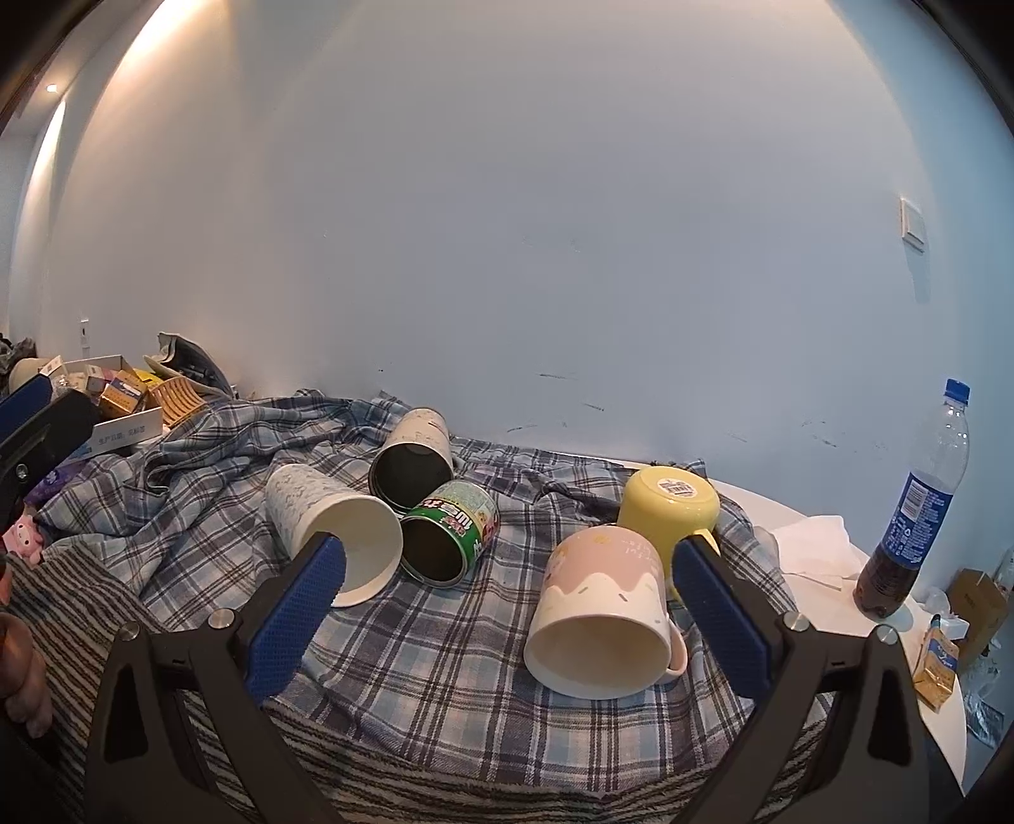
If a flash went off at the camera, which object would its light reach last, the pink-and-white mug @ 603,618 or the yellow mug @ 672,504?
the yellow mug

If you nudge a selection box from the beige tumbler @ 416,457 to the pink-and-white mug @ 603,618 on this image using arrow keys, do you press right or left?
right

Would the yellow mug @ 672,504 take up more of the picture if it were relocated to the pink-and-white mug @ 603,618's position?
yes

If I drag the pink-and-white mug @ 603,618 straight toward the beige tumbler @ 416,457, which way does it move in the image, left or right?
left

If a printer prints this photo starting from its top edge, which of the pink-and-white mug @ 603,618 or the beige tumbler @ 416,457 gets printed first?
the beige tumbler

